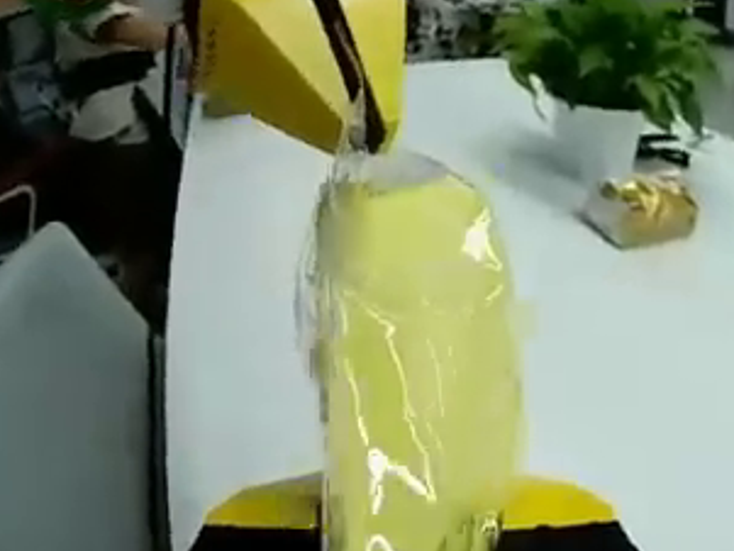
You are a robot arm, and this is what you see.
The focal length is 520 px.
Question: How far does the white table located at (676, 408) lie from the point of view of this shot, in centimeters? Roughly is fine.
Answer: 37 cm.

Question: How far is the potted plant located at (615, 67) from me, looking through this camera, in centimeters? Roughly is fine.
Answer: 64 cm.

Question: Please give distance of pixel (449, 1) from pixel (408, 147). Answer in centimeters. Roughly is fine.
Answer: 480 cm.

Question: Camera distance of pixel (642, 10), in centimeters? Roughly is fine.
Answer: 61 cm.

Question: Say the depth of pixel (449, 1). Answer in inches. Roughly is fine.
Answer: 192 in.

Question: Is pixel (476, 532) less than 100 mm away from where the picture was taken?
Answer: Yep.

